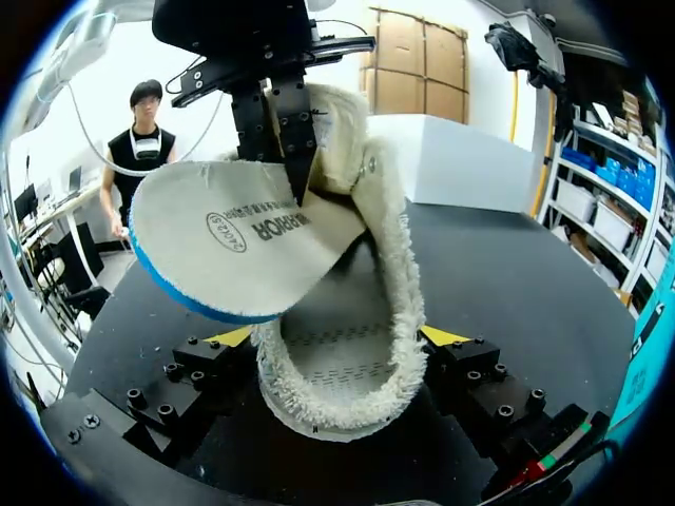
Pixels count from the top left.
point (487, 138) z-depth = 280 millimeters
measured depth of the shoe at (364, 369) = 94 millimeters
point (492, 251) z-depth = 223 millimeters
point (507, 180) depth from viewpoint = 326 millimeters
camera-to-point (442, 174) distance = 314 millimeters
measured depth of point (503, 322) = 132 millimeters
